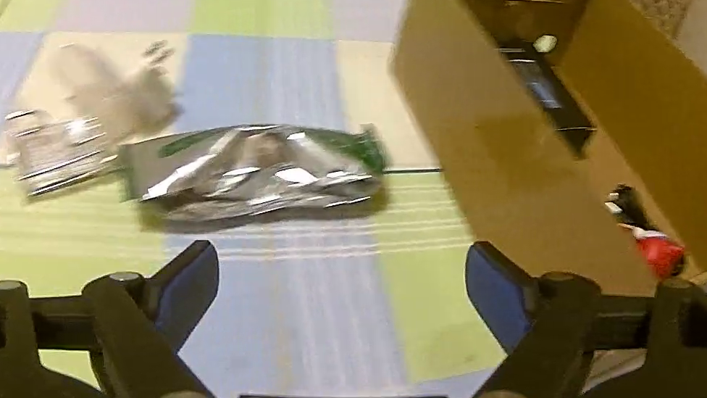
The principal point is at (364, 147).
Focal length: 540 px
where is the foil pouch relative to the camera? answer as x, y, z in cm, using x forward, y left, z up.
(36.5, 7.0, -3.4)
